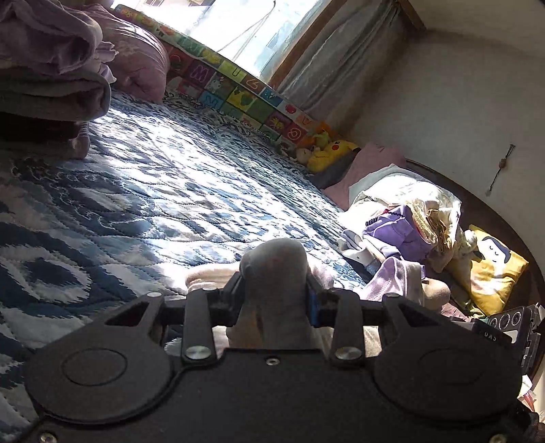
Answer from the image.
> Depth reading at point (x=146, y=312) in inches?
about 3.0 inches
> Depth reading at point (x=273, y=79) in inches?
about 63.3 inches
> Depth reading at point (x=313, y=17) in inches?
about 55.9 inches
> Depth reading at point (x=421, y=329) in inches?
about 2.5 inches
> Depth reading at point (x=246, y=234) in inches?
about 16.7 inches
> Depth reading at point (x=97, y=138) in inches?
about 14.7 inches
